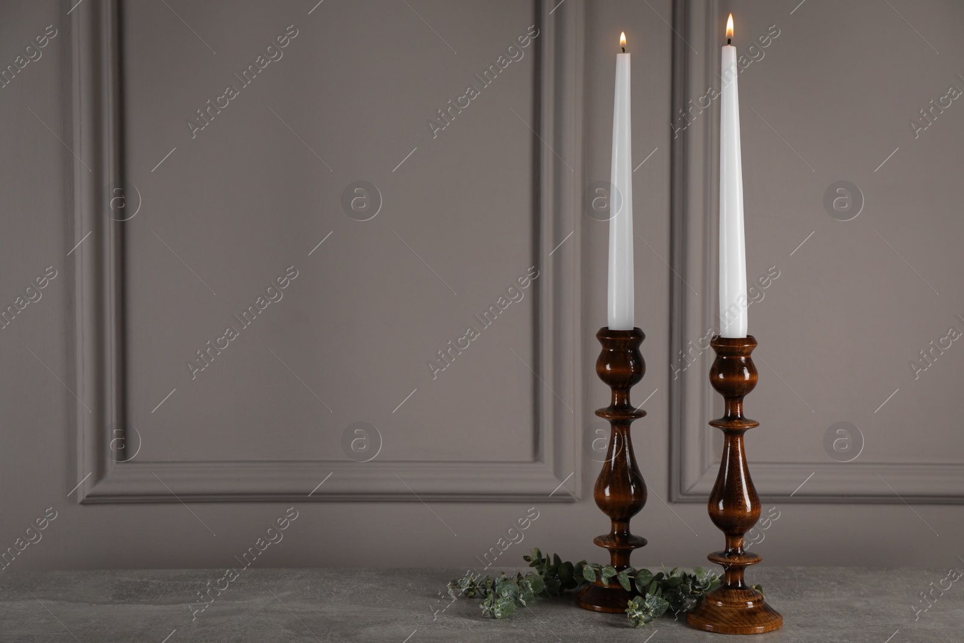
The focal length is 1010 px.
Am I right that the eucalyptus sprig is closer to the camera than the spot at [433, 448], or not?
Yes
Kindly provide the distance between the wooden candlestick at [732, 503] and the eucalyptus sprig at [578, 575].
About 183mm
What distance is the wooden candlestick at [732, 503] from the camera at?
About 823mm
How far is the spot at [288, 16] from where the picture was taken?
About 1104mm
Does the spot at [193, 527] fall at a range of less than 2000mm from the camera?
Yes
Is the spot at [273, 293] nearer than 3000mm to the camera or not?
Yes
